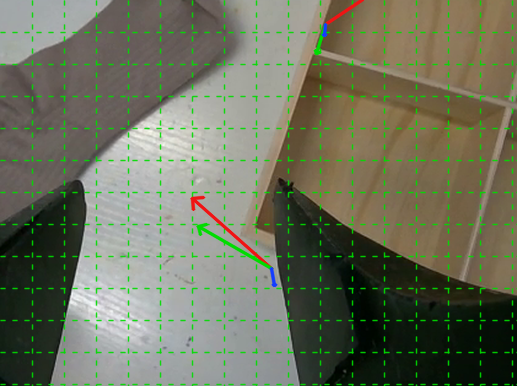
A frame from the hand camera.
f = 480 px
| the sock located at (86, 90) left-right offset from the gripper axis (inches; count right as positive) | -3 |
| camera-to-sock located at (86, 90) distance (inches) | 13 |
